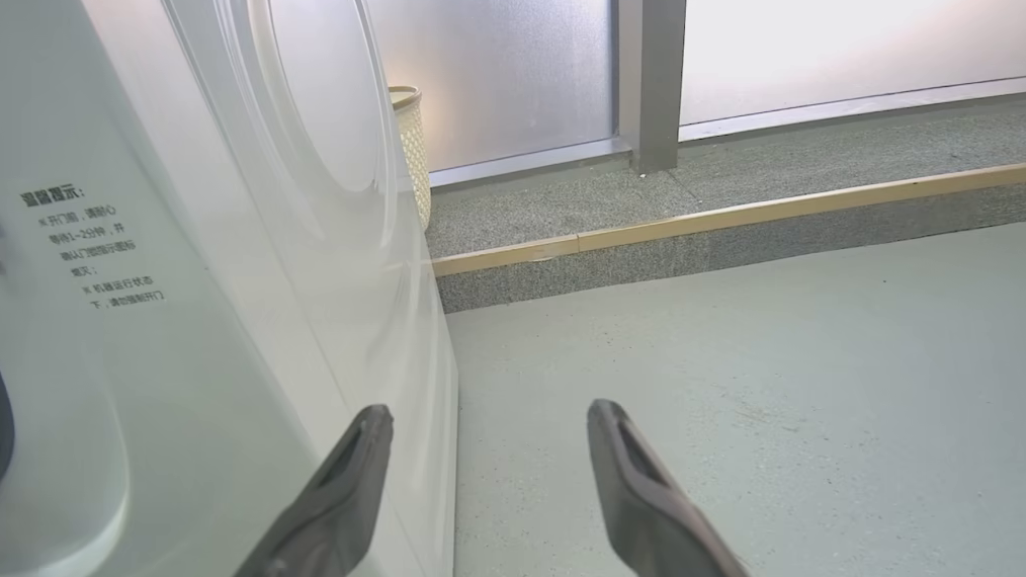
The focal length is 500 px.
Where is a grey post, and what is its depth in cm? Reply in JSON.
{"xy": [656, 107], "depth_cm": 99.3}
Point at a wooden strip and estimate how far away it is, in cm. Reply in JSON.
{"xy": [543, 249], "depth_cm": 91.9}
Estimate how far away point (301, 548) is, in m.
0.07
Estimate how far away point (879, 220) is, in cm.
91.2
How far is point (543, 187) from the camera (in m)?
1.09
